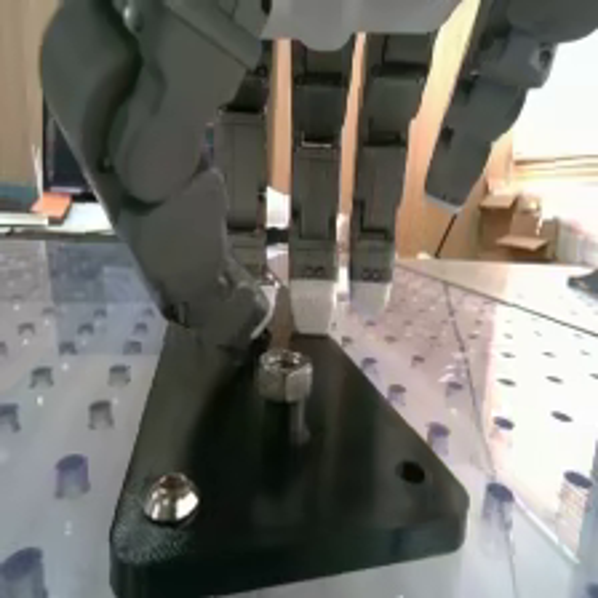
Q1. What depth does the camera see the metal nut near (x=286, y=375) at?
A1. ~8.2 centimeters

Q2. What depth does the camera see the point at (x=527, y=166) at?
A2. ~317.7 centimeters

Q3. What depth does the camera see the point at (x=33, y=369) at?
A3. ~12.9 centimeters

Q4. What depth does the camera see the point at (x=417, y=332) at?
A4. ~20.4 centimeters

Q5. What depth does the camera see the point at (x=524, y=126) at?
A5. ~332.0 centimeters

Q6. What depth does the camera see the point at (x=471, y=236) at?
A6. ~325.6 centimeters

